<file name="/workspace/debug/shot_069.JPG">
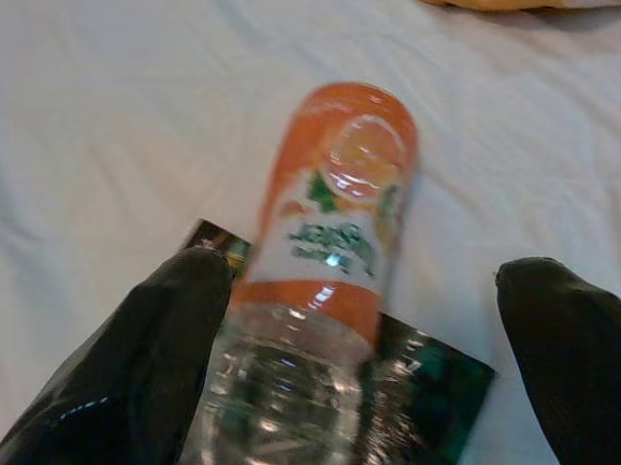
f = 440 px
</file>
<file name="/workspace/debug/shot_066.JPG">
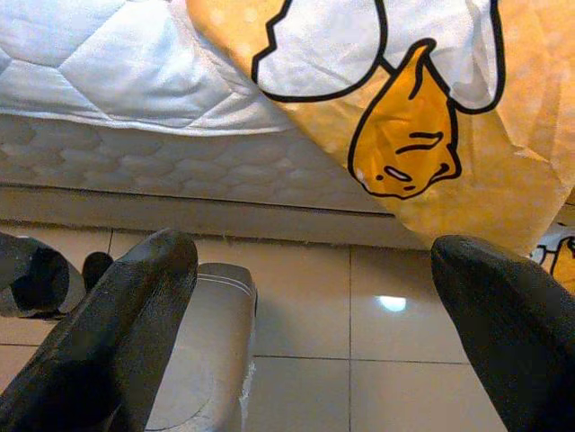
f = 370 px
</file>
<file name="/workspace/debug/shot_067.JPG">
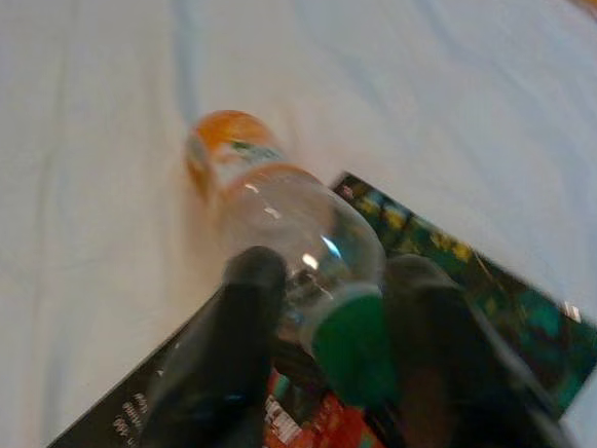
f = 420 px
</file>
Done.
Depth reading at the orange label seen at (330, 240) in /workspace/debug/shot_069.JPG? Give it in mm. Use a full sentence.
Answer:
In camera coordinates, the orange label seen at (330, 240) in /workspace/debug/shot_069.JPG has a depth of 152 mm.
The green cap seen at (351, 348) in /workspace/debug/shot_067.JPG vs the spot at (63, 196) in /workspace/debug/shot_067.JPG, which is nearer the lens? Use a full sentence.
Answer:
Of the spot at (63, 196) in /workspace/debug/shot_067.JPG and the green cap seen at (351, 348) in /workspace/debug/shot_067.JPG, the one nearer the lens is the green cap seen at (351, 348) in /workspace/debug/shot_067.JPG.
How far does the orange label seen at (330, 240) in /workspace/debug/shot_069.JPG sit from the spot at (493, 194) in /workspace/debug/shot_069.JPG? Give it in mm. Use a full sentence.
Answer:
Measured point to point, the spot at (493, 194) in /workspace/debug/shot_069.JPG and the orange label seen at (330, 240) in /workspace/debug/shot_069.JPG are 95 mm apart.
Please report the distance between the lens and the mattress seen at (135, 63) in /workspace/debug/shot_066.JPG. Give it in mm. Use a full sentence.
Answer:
The distance between the lens and the mattress seen at (135, 63) in /workspace/debug/shot_066.JPG is 320 mm.
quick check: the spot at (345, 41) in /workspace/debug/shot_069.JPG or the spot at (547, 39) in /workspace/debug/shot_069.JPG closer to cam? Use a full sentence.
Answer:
Depth-wise, of the spot at (345, 41) in /workspace/debug/shot_069.JPG and the spot at (547, 39) in /workspace/debug/shot_069.JPG, the nearer is the spot at (547, 39) in /workspace/debug/shot_069.JPG.
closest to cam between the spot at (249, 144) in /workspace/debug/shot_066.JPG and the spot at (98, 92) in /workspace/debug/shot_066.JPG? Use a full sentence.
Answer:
Of the spot at (98, 92) in /workspace/debug/shot_066.JPG and the spot at (249, 144) in /workspace/debug/shot_066.JPG, the one nearer the lens is the spot at (98, 92) in /workspace/debug/shot_066.JPG.
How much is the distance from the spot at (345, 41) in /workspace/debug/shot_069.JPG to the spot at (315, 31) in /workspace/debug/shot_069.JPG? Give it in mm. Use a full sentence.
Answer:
The straight-line distance between the spot at (345, 41) in /workspace/debug/shot_069.JPG and the spot at (315, 31) in /workspace/debug/shot_069.JPG is 23 mm.
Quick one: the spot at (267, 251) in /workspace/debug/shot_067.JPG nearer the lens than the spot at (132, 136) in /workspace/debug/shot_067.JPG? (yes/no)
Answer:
Yes.
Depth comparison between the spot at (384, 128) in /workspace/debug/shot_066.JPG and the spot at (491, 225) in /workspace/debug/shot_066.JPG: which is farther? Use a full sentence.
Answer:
Between the spot at (491, 225) in /workspace/debug/shot_066.JPG and the spot at (384, 128) in /workspace/debug/shot_066.JPG, the one that lies farther from the camera is the spot at (491, 225) in /workspace/debug/shot_066.JPG.
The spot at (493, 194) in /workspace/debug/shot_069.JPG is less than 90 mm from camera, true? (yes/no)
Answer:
No.
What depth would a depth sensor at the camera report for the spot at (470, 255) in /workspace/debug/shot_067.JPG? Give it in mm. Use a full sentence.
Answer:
Looking through the camera, the spot at (470, 255) in /workspace/debug/shot_067.JPG is about 206 mm away.
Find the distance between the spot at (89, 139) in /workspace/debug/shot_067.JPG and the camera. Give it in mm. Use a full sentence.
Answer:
In camera coordinates, the spot at (89, 139) in /workspace/debug/shot_067.JPG has a depth of 309 mm.
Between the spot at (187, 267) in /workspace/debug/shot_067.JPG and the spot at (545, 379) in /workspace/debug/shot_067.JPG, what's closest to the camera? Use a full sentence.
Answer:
Between the spot at (187, 267) in /workspace/debug/shot_067.JPG and the spot at (545, 379) in /workspace/debug/shot_067.JPG, the one more in the foreground is the spot at (545, 379) in /workspace/debug/shot_067.JPG.
